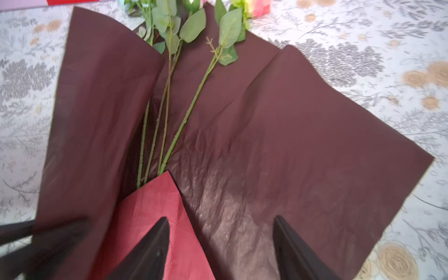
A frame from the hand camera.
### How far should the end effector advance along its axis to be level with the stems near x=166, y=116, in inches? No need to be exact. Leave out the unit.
7

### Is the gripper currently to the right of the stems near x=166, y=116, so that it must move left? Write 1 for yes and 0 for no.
1

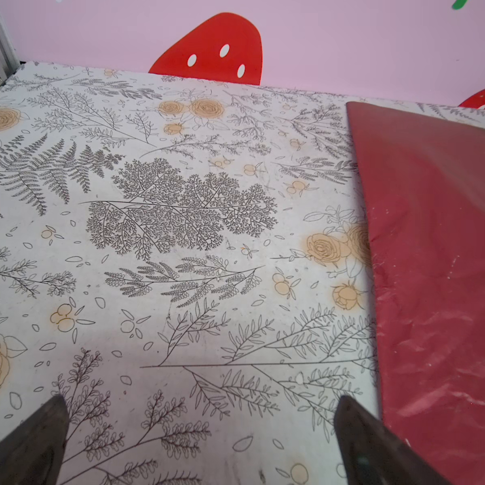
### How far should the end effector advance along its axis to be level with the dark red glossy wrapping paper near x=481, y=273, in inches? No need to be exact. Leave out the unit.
4

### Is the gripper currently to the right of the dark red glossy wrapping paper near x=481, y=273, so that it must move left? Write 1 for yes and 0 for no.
0

